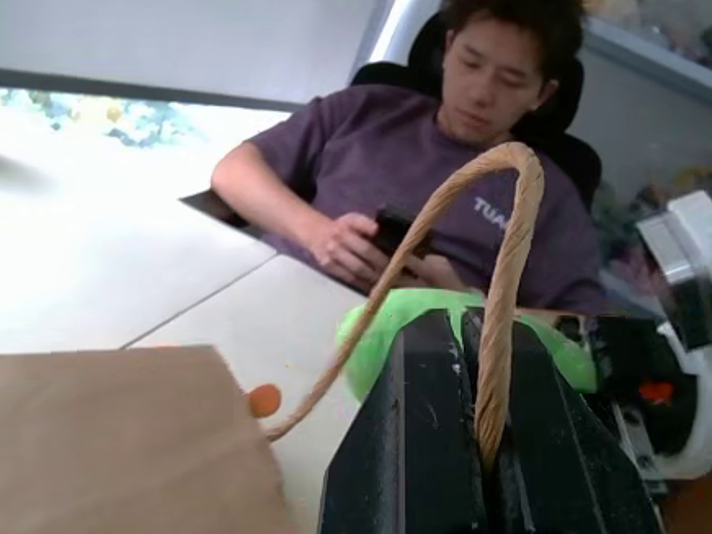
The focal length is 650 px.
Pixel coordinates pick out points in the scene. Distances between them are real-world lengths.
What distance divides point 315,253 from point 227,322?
16.33 inches

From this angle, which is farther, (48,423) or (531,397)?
(48,423)

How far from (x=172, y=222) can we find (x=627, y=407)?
1.564ft

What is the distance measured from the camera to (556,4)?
2.929 ft

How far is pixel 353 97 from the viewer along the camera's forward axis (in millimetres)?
1048

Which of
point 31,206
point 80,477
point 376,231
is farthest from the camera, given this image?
point 376,231

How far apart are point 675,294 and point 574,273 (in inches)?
28.45

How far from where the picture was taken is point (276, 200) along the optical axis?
3.173ft

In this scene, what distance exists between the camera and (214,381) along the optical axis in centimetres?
33.7

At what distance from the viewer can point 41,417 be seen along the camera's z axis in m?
0.260

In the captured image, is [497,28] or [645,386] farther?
[497,28]

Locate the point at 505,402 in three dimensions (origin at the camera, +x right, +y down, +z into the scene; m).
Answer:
(0.016, 0.014, 0.067)

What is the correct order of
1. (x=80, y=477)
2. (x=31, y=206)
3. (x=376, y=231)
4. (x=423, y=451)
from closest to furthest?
1. (x=423, y=451)
2. (x=80, y=477)
3. (x=31, y=206)
4. (x=376, y=231)

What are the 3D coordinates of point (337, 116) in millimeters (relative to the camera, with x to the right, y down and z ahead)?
(-28, -240, 1035)

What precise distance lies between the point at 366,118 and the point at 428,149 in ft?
0.381

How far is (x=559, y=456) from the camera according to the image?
0.203 ft

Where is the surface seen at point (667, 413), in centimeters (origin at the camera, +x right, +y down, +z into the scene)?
(13.5, 6.4, 26.7)

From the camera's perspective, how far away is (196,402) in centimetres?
31.3

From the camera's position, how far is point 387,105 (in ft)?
3.409

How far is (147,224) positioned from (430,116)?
562 mm

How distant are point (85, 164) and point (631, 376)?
1.905ft

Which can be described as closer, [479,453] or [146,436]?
[479,453]

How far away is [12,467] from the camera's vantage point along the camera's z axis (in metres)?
0.235
